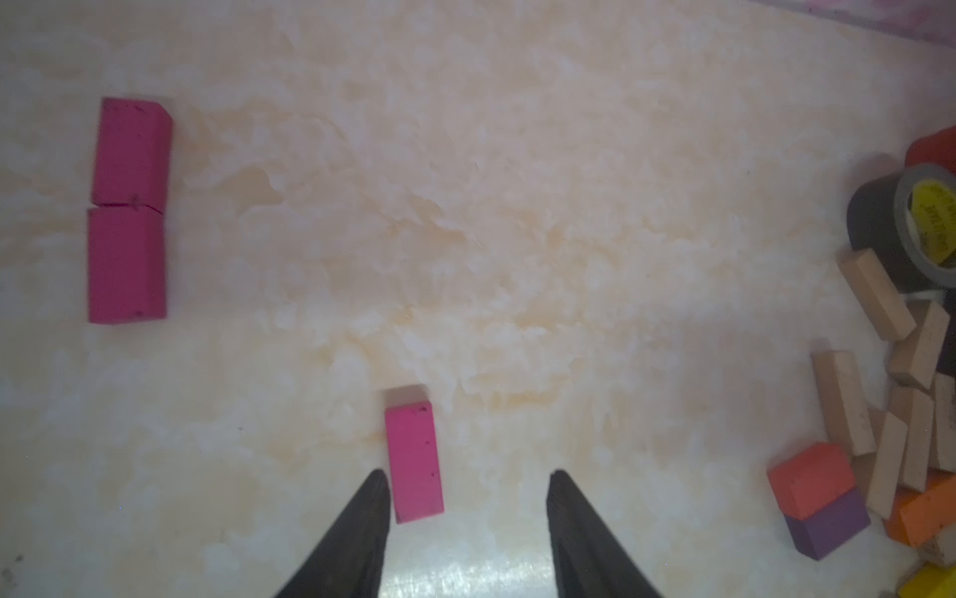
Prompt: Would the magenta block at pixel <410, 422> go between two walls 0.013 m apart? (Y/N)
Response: N

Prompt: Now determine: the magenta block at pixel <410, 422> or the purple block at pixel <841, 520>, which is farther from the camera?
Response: The more distant is the purple block.

